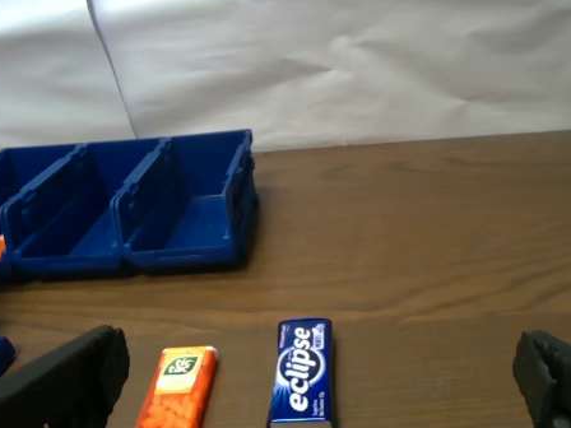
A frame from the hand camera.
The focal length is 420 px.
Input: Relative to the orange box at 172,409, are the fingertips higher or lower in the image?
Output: higher
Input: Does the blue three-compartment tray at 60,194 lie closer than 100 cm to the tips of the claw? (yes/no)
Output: yes
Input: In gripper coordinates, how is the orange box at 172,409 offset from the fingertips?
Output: 9.5 cm to the left, 15.7 cm down and 8.7 cm forward
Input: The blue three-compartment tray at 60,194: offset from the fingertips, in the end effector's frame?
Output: 27.2 cm to the left, 11.6 cm down and 29.3 cm forward
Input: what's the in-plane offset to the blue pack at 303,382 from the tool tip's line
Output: 1.6 cm to the left and 14.7 cm down
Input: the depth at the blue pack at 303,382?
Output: 25.8 cm
